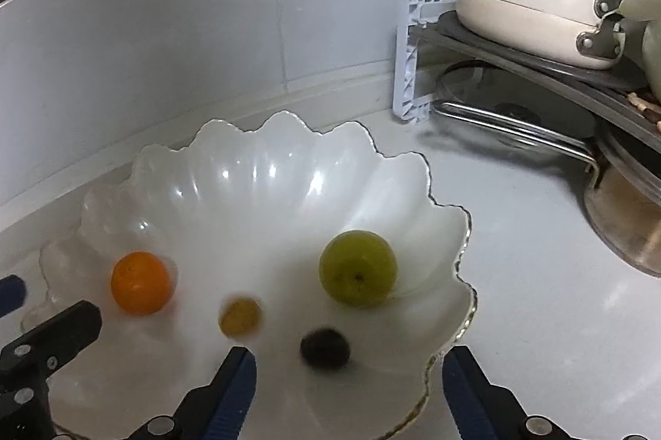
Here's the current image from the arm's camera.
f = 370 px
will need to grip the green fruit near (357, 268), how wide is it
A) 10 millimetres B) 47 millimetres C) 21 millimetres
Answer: B) 47 millimetres
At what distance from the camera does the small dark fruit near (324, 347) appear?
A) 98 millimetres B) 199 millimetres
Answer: B) 199 millimetres
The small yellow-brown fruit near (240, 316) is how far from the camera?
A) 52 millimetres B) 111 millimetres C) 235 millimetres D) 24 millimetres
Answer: C) 235 millimetres
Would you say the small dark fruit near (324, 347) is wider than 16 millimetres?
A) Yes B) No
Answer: A) Yes
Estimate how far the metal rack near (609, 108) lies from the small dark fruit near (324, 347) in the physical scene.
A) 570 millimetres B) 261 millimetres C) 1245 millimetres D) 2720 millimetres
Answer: B) 261 millimetres
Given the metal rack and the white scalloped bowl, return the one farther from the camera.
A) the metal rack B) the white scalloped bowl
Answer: B) the white scalloped bowl
